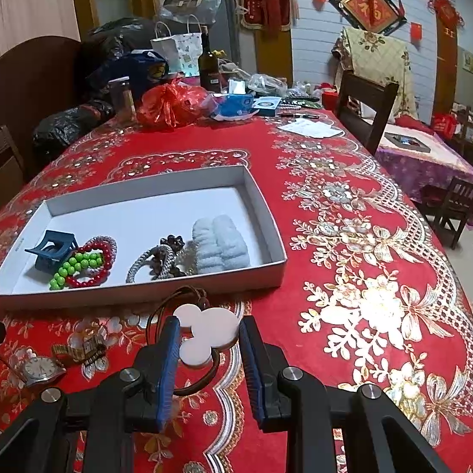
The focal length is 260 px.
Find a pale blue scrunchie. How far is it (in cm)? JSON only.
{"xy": [219, 244], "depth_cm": 24.2}
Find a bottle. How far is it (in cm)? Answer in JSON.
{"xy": [210, 79], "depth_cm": 81.3}
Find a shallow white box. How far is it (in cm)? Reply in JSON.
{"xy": [139, 211], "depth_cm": 36.9}
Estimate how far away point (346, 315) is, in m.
0.213
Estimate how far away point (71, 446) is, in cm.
5.8
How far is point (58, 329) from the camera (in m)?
0.235
